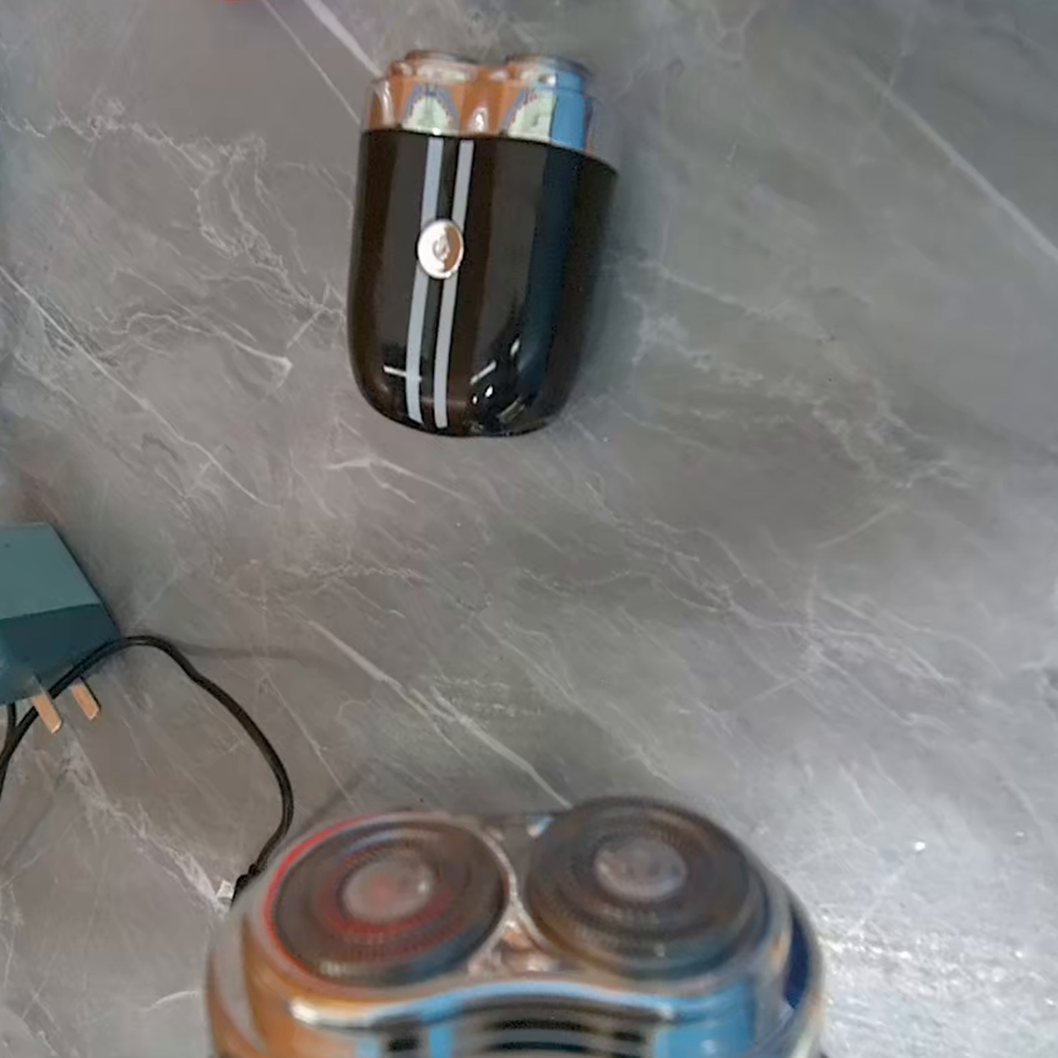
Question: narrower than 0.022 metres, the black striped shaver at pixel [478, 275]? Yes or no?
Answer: No

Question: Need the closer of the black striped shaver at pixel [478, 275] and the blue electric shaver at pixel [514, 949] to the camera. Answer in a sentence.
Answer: Depth-wise, of the black striped shaver at pixel [478, 275] and the blue electric shaver at pixel [514, 949], the nearer is the blue electric shaver.

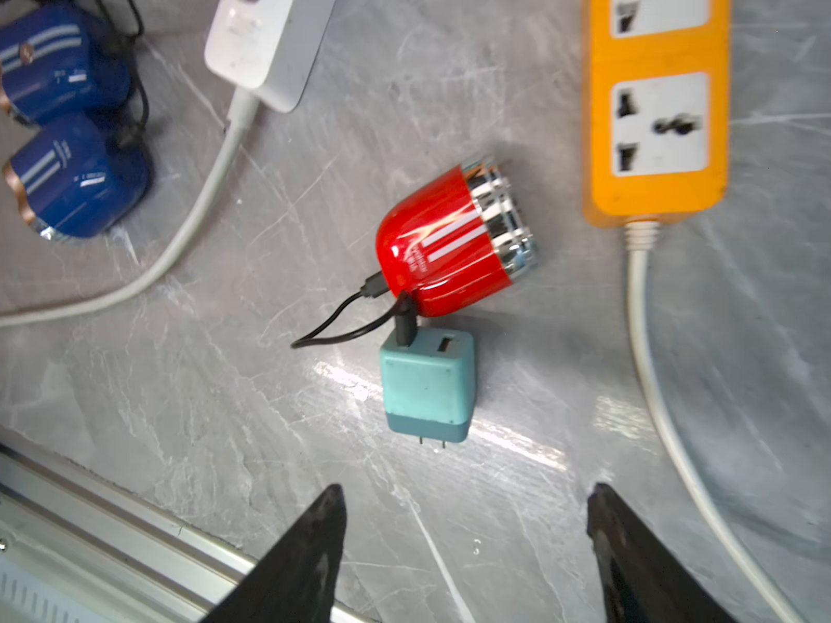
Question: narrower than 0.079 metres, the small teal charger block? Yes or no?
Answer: Yes

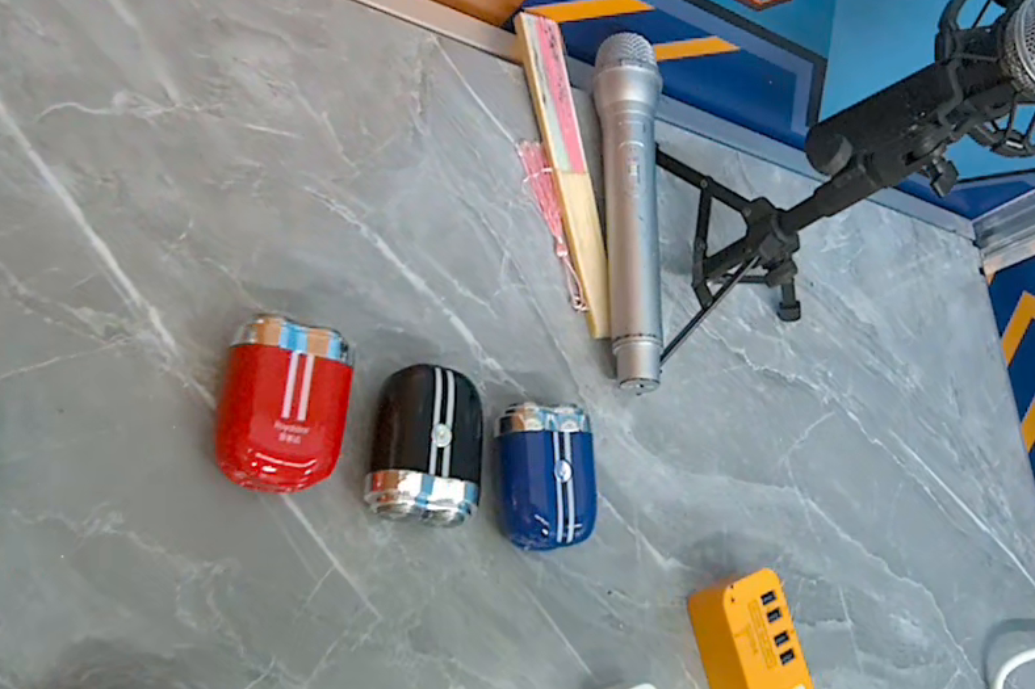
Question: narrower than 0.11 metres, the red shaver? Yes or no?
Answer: Yes

